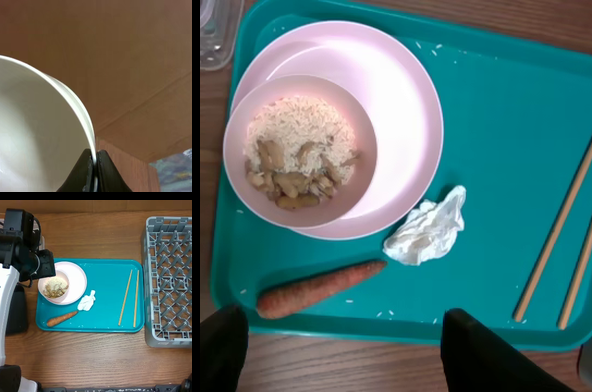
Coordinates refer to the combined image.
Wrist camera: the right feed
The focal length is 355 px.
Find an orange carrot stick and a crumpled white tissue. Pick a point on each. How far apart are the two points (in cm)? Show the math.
Orange carrot stick: pixel (321, 289), depth ≈ 32.7 cm
Crumpled white tissue: pixel (426, 227), depth ≈ 33.4 cm
Difference in the image plane ≈ 11.3 cm
Depth difference = 33.4 − 32.7 = 0.7 cm
Distance = √(difference in the image plane² + depth difference²) = √(11.3² + 0.7²) = 11.3 cm
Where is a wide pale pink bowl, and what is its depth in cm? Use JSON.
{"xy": [399, 98], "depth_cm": 32.1}
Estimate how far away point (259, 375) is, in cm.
35.0
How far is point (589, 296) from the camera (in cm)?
39.0
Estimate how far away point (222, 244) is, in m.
0.317
